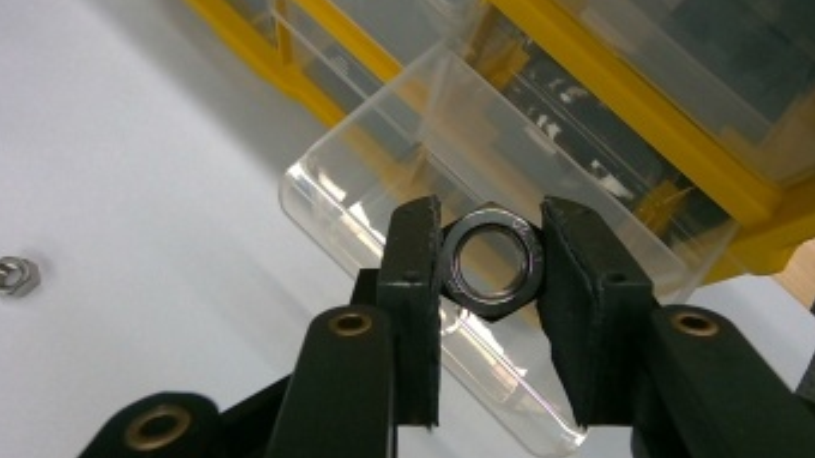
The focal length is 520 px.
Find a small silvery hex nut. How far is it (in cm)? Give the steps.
Pixel: (13, 274)
Edge pixels: (13, 257), (13, 296)
Size in the image = 296 - 257 = 39 px
Real size ≈ 2.2 cm
Depth = focal length * real size / size in the image = 520 * 2.2 / 39 = 29.3 cm
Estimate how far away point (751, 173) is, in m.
0.166
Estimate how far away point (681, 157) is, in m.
0.171
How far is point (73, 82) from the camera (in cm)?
34.8
